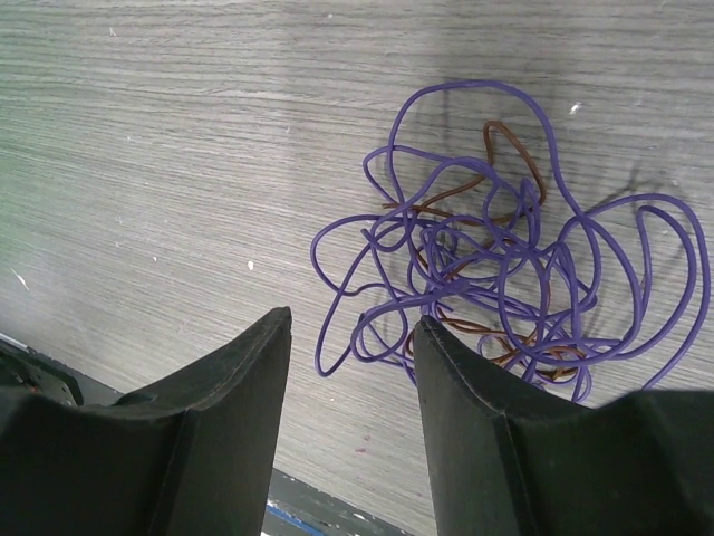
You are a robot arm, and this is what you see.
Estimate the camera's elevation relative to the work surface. Approx. 16.2 cm
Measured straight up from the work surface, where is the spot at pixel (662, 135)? Approx. 0.0 cm
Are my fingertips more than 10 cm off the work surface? No
